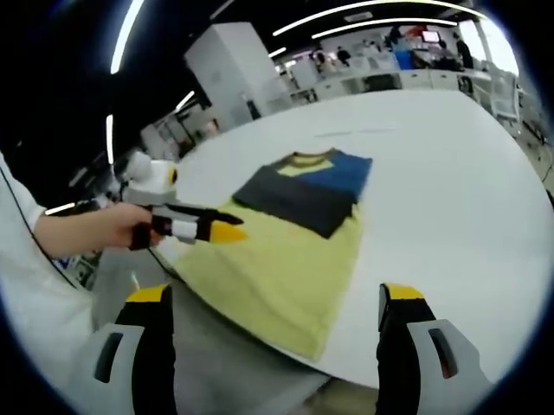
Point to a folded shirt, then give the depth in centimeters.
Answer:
(305,195), 35.8 centimeters

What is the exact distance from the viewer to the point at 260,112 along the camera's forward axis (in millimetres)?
2706

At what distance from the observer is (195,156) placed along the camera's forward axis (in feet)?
4.78

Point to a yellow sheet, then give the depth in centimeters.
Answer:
(277, 277), 25.6 centimeters

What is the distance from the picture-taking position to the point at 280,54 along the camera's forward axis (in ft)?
14.20

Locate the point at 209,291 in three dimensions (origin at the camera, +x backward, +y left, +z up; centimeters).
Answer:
(-28.5, 11.3, -14.8)

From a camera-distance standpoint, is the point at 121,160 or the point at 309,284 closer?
the point at 309,284

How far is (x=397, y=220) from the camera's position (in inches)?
8.99

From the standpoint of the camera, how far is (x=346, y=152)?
1.412 feet

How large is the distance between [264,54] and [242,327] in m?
3.89

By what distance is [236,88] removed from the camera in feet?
8.43

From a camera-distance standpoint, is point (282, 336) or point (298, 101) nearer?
point (282, 336)

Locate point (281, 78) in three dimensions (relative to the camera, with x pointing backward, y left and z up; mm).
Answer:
(-2247, -108, 1923)

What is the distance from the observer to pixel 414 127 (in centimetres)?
37.9

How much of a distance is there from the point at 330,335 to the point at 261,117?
3.06 meters

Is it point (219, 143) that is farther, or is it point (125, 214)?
point (219, 143)

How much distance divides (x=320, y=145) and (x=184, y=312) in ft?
1.82

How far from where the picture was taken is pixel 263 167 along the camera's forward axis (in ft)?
1.87

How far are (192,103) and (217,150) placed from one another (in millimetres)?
4798
